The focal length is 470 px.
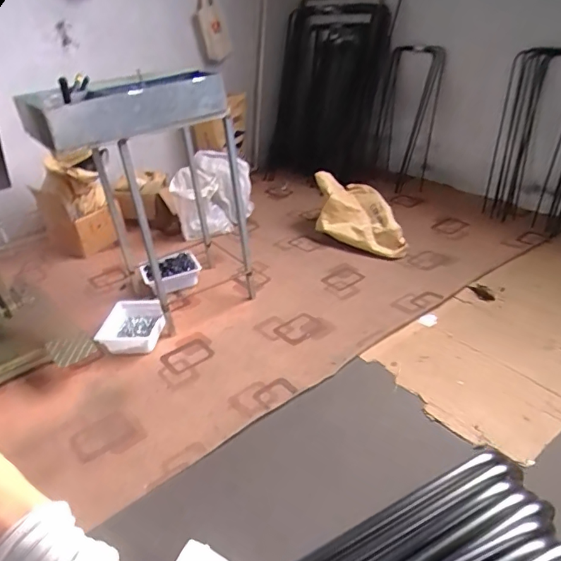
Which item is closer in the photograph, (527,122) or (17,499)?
(17,499)

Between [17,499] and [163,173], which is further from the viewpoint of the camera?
[163,173]

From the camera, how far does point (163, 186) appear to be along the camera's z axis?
2705mm

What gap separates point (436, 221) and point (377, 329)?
0.978 meters

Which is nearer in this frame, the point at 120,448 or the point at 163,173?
the point at 120,448

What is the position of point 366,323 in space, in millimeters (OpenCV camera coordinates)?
(313, 156, 1734)

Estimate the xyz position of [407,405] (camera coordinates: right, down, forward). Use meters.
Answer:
(0.403, 0.395, 1.500)

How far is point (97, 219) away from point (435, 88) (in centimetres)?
183.8

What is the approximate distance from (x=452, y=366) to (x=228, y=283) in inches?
40.56

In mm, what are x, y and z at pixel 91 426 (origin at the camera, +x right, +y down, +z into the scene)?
(-582, 451, 1464)

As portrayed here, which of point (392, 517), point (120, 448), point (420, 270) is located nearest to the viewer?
point (392, 517)

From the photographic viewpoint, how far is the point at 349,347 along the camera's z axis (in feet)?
5.379

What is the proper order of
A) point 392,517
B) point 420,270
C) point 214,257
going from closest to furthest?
point 392,517 → point 420,270 → point 214,257

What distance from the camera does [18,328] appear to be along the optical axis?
1.713 meters

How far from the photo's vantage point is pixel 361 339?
5.391 feet

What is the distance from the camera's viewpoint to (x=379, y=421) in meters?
1.486

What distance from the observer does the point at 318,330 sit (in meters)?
1.808

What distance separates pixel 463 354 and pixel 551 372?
26.8cm

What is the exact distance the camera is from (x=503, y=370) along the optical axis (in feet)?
5.126

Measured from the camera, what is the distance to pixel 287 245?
2.388 metres

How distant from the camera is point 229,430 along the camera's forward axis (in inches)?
57.39

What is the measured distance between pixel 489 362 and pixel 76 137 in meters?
1.483

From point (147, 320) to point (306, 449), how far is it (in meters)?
0.849
